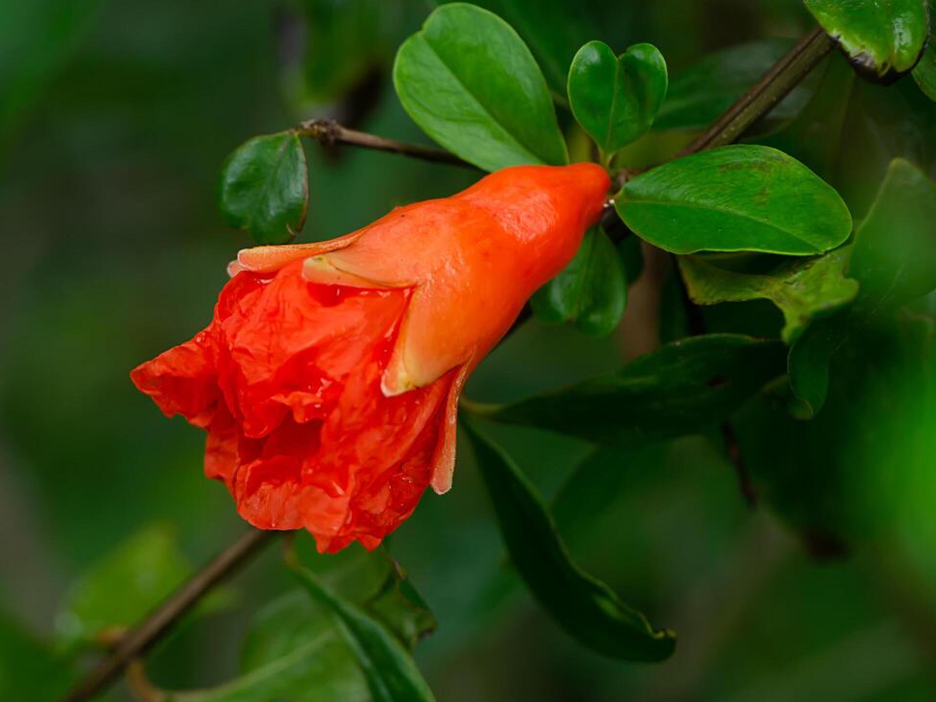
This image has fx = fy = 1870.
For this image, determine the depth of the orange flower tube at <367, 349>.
17.8 centimeters
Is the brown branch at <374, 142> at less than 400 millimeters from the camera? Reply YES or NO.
YES
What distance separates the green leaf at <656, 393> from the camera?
19.4 centimeters
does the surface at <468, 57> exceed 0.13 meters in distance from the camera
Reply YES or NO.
YES
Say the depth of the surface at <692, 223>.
18.1 centimeters
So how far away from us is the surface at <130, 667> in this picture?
24.1 centimeters
